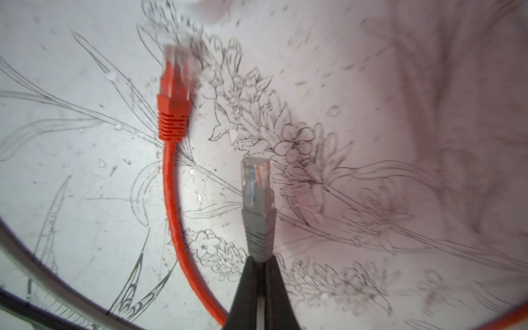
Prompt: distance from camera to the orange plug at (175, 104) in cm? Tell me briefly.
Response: 9.1 cm from the camera.

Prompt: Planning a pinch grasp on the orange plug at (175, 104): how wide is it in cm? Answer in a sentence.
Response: I'd estimate 1.4 cm.

